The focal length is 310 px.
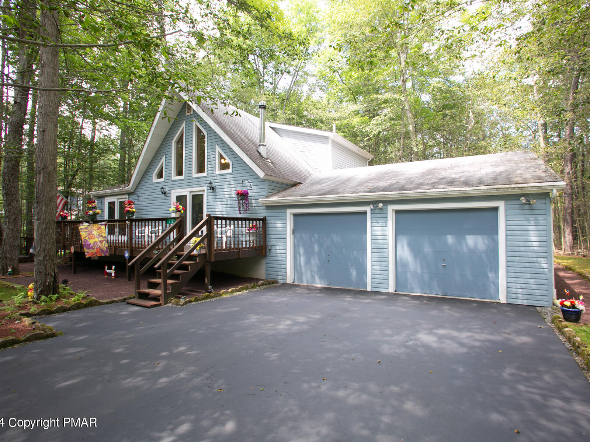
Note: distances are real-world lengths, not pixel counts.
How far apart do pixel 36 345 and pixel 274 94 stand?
1643 cm

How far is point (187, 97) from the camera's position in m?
10.4

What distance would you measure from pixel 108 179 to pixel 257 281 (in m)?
16.3

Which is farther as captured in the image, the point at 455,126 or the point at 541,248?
the point at 455,126

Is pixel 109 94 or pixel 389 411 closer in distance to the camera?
pixel 389 411

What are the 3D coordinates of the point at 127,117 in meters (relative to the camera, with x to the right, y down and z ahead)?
(-9.10, -5.63, 16.77)

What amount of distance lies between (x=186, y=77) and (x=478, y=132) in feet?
69.0

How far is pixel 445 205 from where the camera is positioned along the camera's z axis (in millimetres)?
7026

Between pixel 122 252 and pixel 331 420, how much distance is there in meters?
9.04

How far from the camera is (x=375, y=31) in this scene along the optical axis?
18.2 ft

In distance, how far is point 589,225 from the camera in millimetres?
16989

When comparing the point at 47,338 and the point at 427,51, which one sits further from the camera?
the point at 427,51

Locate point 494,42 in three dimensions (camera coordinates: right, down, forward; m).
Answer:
(4.64, -4.14, 7.05)

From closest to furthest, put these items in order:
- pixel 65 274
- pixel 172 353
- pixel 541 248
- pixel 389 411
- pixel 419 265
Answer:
1. pixel 389 411
2. pixel 172 353
3. pixel 541 248
4. pixel 419 265
5. pixel 65 274

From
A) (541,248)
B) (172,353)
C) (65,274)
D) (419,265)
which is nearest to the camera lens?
(172,353)

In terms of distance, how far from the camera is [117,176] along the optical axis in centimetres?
2079

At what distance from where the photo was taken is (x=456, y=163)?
9183 mm

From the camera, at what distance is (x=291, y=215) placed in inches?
362

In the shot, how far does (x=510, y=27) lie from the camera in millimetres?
7597

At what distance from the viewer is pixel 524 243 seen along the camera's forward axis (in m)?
6.24

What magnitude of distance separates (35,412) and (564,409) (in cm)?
468

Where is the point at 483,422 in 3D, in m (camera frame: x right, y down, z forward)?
(1.57, 1.68, 2.53)

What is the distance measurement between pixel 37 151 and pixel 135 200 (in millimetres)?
6379
